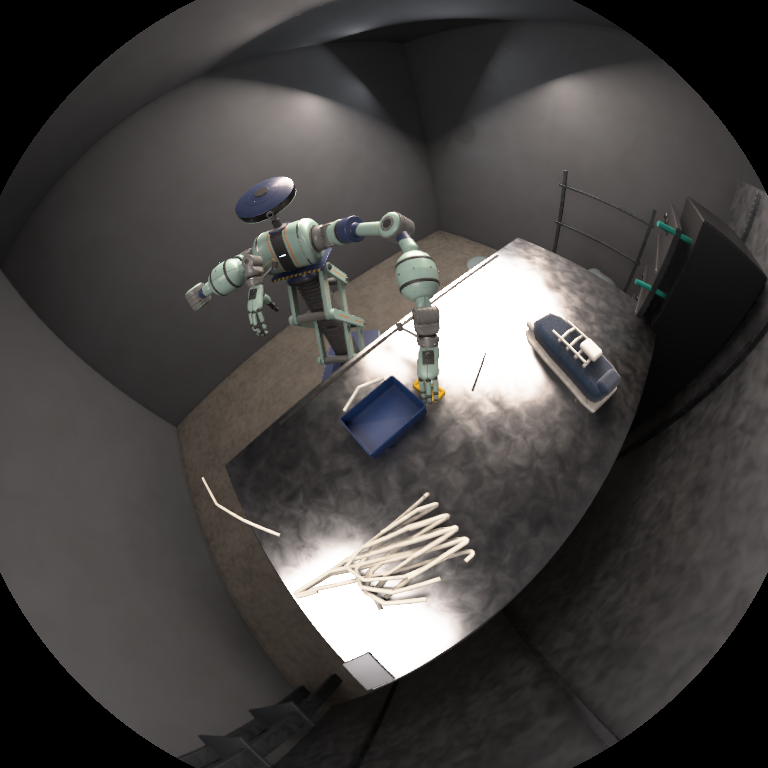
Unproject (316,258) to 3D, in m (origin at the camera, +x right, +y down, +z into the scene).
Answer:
(-0.285, -0.529, 0.975)

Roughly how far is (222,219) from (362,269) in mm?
1622

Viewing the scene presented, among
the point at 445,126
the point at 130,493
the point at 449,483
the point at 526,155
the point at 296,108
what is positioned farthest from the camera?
the point at 445,126

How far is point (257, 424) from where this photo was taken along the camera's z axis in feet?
6.450

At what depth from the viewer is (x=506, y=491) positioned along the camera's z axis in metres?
0.606

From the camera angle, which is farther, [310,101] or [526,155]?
[526,155]

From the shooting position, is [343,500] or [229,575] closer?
[343,500]

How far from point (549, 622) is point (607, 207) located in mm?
2692

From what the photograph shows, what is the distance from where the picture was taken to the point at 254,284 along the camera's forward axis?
74.1 centimetres

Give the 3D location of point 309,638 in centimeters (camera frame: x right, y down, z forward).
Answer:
(-47.2, 161.2, 101.3)

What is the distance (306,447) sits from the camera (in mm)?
811

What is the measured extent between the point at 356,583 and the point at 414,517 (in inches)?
9.99

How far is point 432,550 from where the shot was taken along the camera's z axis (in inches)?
21.91

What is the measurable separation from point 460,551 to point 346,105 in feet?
10.019

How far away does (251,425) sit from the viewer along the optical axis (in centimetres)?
197.5

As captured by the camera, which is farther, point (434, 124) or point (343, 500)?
point (434, 124)

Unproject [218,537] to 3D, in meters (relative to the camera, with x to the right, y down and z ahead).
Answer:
(-1.302, 1.208, 1.483)

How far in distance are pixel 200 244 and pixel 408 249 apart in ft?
6.127

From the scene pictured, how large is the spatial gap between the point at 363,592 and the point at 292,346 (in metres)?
2.210

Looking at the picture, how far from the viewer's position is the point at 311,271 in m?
1.044

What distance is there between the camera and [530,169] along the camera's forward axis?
1476mm

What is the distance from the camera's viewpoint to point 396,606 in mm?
500

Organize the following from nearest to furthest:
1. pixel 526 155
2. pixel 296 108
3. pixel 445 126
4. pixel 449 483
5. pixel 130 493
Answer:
pixel 449 483, pixel 130 493, pixel 296 108, pixel 526 155, pixel 445 126
